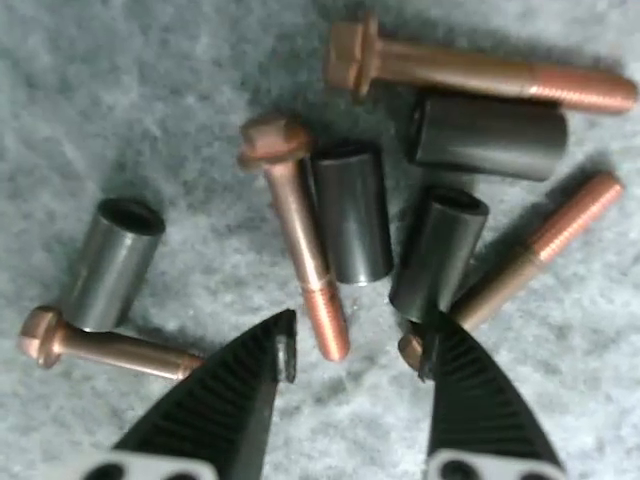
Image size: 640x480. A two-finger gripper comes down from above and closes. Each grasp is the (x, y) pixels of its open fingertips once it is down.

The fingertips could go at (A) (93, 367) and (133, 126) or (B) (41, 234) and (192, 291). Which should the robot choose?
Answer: B

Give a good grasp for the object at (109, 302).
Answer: [[48, 231], [184, 292]]

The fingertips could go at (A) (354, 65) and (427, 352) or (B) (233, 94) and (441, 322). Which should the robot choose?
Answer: B

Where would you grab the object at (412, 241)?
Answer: [[204, 146], [474, 293]]

